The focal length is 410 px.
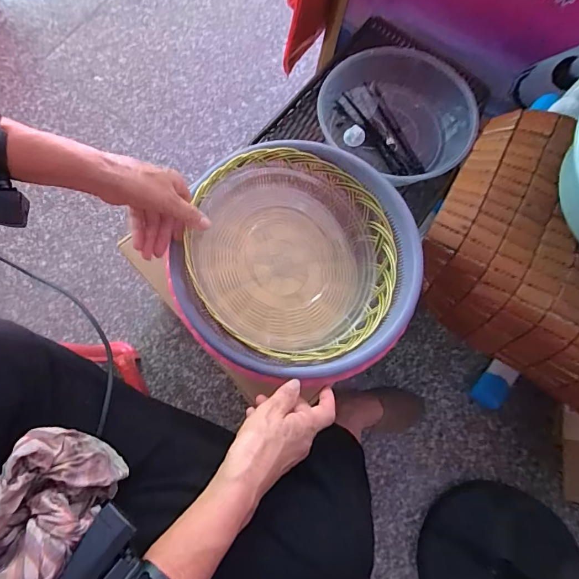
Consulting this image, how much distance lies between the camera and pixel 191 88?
99.7 centimetres

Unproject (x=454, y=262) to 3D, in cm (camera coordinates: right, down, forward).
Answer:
(20.9, -3.7, 56.9)

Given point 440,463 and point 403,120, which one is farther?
point 440,463

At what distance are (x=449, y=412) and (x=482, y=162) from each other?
510 mm

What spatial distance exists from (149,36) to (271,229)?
2.677 feet

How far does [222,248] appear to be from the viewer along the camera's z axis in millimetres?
518

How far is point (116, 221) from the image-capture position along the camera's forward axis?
2.968 ft

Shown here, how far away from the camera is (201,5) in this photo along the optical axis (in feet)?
3.43

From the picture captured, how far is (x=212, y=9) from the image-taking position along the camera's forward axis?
1053 millimetres

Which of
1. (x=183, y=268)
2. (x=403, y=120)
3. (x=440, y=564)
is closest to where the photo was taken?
(x=183, y=268)

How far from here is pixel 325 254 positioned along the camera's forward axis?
21.81 inches

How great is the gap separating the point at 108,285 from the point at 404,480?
718mm

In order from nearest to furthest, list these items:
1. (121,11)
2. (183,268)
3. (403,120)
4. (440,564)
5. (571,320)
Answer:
1. (183,268)
2. (571,320)
3. (403,120)
4. (440,564)
5. (121,11)

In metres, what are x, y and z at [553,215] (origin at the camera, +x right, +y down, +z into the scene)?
(0.328, -0.096, 0.573)

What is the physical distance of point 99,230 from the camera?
0.89 meters

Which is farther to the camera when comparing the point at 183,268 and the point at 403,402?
the point at 403,402

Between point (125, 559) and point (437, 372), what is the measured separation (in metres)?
0.75

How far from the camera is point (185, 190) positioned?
1.433 feet

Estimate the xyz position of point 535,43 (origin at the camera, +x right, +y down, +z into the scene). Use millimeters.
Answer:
(381, -393, 706)

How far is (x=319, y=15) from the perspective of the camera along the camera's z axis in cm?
76.1

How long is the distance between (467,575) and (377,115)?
81.4 cm

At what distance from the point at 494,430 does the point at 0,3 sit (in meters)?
1.54

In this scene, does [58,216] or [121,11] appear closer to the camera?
[58,216]
